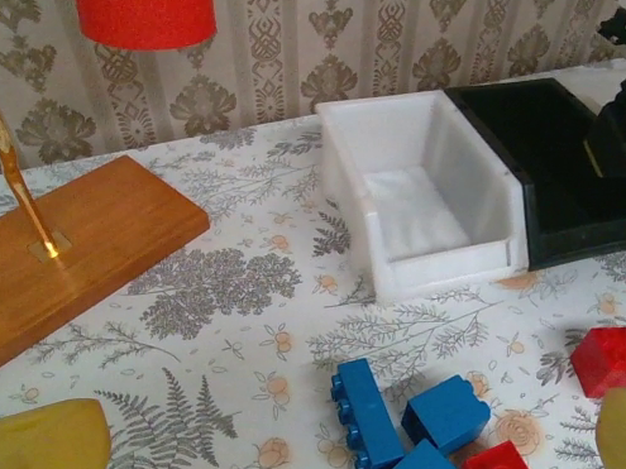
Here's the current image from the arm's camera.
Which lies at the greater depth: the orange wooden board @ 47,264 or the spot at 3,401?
the orange wooden board @ 47,264
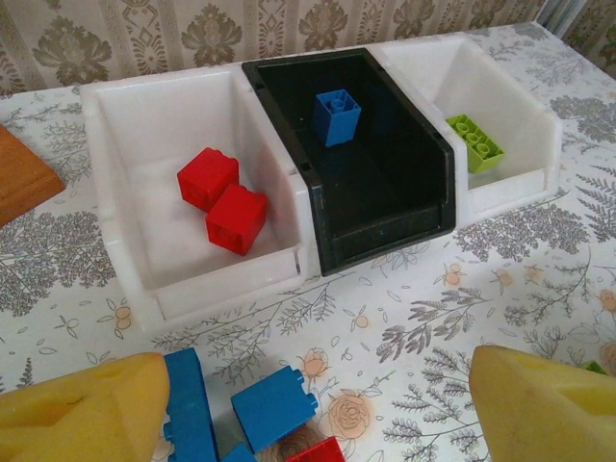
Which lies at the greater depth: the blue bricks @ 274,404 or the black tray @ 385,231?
the black tray
